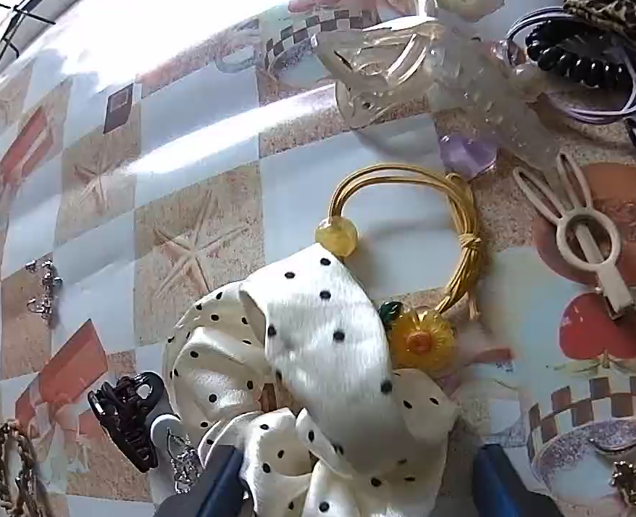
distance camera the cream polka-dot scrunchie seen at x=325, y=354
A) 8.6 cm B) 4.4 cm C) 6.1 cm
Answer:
A
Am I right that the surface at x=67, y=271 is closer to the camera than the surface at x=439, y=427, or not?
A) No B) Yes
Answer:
A
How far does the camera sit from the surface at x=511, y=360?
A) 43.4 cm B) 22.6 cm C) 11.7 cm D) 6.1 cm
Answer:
C
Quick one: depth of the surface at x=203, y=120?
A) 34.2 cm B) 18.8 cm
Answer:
B
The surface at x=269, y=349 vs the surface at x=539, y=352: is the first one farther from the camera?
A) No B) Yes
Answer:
A
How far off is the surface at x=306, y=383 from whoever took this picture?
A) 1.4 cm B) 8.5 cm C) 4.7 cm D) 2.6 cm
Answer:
B
